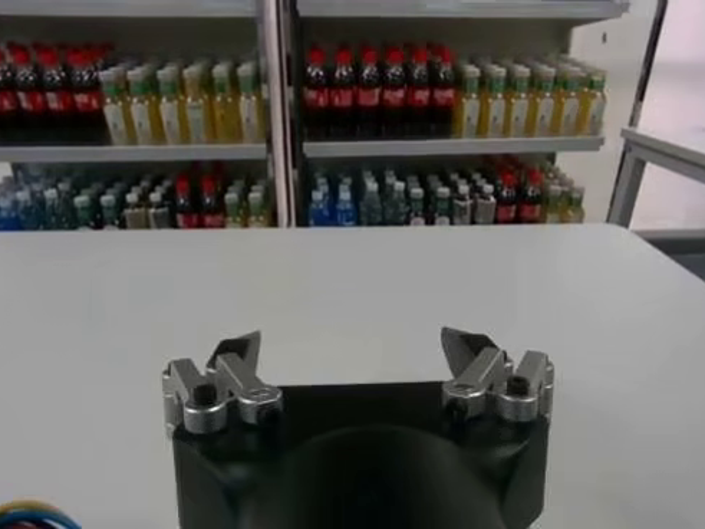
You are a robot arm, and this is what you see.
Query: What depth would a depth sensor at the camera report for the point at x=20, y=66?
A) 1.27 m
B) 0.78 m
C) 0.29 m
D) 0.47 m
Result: A) 1.27 m
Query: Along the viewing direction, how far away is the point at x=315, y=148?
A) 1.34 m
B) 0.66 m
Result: A) 1.34 m
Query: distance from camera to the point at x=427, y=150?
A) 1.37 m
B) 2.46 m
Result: A) 1.37 m
